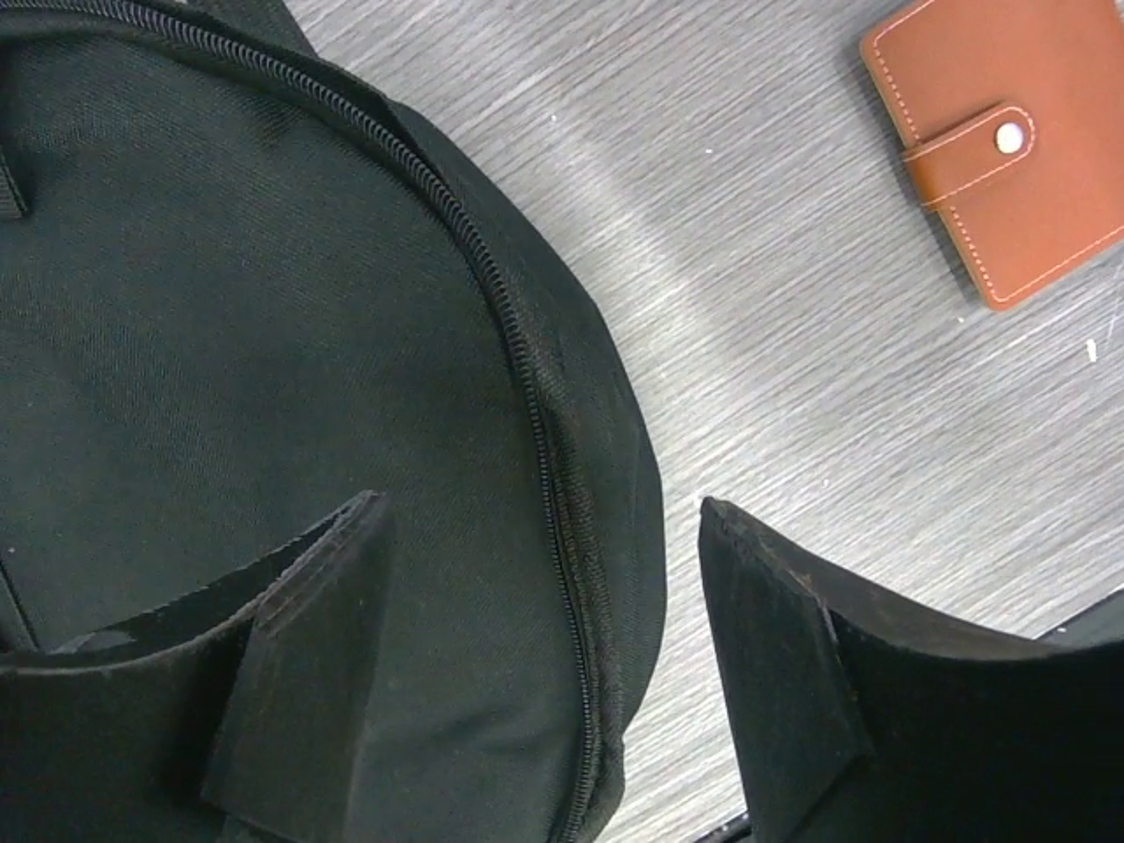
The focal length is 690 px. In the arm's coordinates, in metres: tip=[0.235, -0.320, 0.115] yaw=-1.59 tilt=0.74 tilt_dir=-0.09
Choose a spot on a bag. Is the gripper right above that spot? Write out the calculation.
Bag: at (278, 308)
Where the gripper would land: (543, 486)
Gap right in the image ~ -0.063 m
Gap up in the image ~ 0.044 m
Image right, in the arm's axes = (cos(yaw), sin(yaw)) = (cos(-1.59), sin(-1.59)) = (-0.019, -1.000)
Image up, in the arm's axes = (-sin(yaw), cos(yaw)) = (1.000, -0.019)
Move = gap right * image right + gap up * image up = -0.063 * (-0.019, -1.000) + 0.044 * (1.000, -0.019) = (0.045, 0.062) m
Target = tip + move = (0.235, -0.320) + (0.045, 0.062) = (0.280, -0.258) m
Length of the move = sqrt(0.045**2 + 0.062**2) = 0.077 m
Lined up (within 0.02 m)? 0.077 >= 0.02, so no
